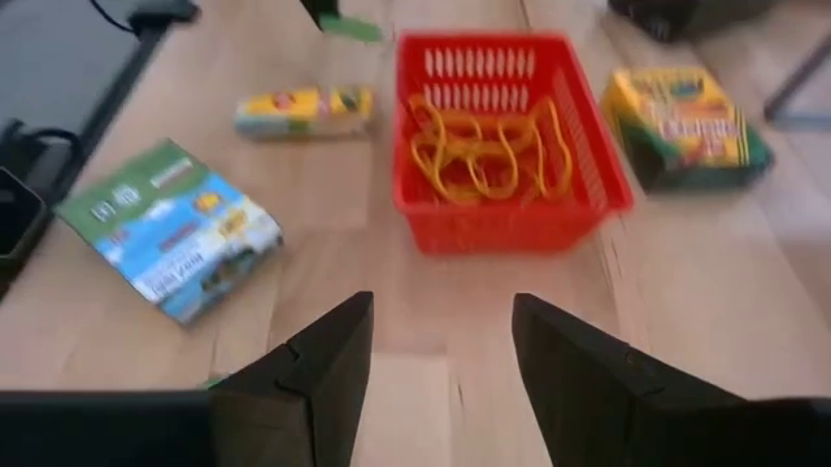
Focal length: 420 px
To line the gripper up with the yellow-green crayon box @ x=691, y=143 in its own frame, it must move 0.7 inches up.
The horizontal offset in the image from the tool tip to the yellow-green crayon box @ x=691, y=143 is 6.6 inches to the right.
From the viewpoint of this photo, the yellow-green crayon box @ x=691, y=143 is 10.5 inches away.
